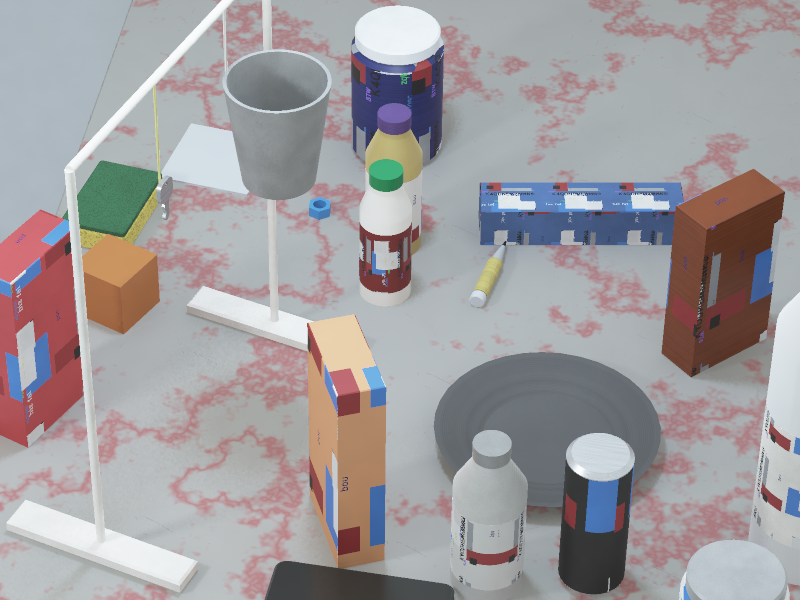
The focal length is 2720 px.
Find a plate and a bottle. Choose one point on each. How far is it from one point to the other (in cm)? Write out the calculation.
Plate: pixel (545, 415), depth ≈ 231.4 cm
Bottle: pixel (385, 236), depth ≈ 237.6 cm
Gap across the image ≈ 20.5 cm
Depth gap = 237.6 - 231.4 = 6.2 cm
Straight-line distance = √(gap across the image² + depth gap²) = √(20.5² + 6.2²) = 21.4 cm
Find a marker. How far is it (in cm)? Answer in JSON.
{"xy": [487, 278], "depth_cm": 243.7}
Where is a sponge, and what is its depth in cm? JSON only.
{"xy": [115, 202], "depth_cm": 249.3}
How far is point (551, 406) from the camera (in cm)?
232.3
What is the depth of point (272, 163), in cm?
214.1
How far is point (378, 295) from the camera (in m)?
2.420
